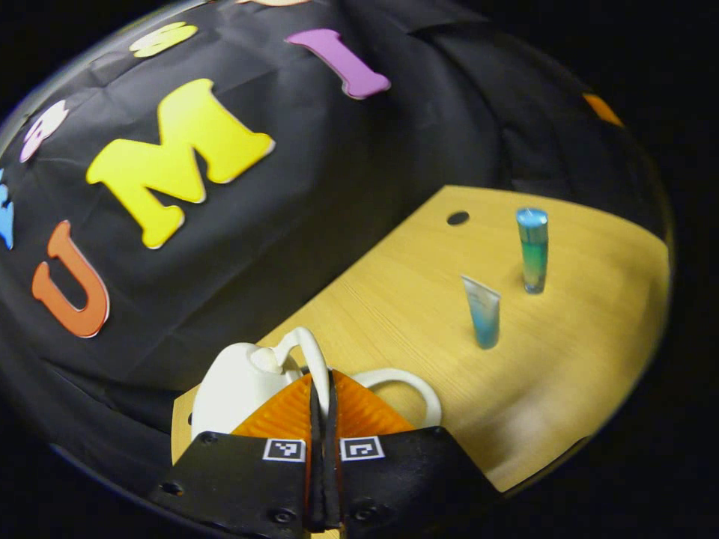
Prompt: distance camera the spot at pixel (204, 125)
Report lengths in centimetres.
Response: 24.1

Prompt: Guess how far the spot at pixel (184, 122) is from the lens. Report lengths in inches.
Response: 8.8

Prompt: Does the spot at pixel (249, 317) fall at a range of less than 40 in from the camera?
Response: yep

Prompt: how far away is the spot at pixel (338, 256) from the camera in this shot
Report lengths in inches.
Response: 16.7

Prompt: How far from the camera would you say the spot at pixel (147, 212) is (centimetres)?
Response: 24.6

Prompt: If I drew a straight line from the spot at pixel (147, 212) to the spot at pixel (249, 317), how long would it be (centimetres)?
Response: 27.5

